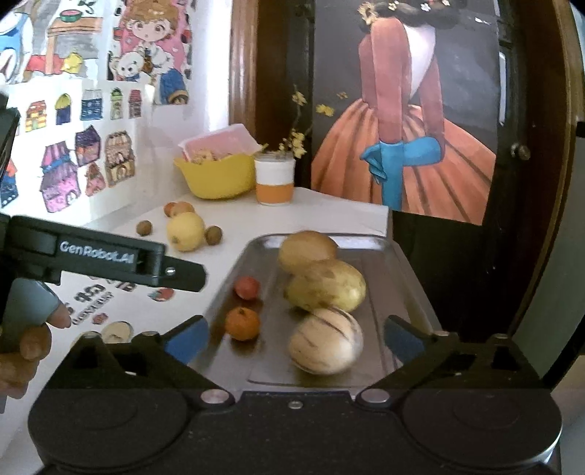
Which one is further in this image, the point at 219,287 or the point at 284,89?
the point at 284,89

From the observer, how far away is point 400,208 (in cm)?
81.9

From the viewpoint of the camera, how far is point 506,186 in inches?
26.02

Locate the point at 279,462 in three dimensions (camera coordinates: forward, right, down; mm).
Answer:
(36, -3, 35)

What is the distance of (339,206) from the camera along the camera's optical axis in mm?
561

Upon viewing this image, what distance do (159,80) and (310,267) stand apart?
0.55 metres

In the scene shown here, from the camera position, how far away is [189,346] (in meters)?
0.10

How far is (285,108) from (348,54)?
27.2 centimetres

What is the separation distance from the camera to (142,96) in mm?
430

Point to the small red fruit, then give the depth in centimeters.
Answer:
(247, 288), 26.5 centimeters

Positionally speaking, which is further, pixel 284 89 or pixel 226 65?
pixel 284 89

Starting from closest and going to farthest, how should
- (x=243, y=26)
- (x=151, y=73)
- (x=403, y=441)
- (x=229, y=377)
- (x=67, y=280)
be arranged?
(x=403, y=441), (x=229, y=377), (x=67, y=280), (x=151, y=73), (x=243, y=26)

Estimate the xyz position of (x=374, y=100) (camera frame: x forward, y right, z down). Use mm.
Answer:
(700, 233, -451)

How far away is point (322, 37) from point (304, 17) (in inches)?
4.07

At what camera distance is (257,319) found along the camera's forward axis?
221 mm

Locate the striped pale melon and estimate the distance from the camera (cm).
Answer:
(325,342), 16.2 cm

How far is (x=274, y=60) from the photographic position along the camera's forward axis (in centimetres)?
65.2

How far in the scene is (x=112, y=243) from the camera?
98 mm

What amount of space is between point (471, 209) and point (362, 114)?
1.492 feet

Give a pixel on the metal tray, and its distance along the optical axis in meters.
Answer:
(402, 263), 0.309 meters
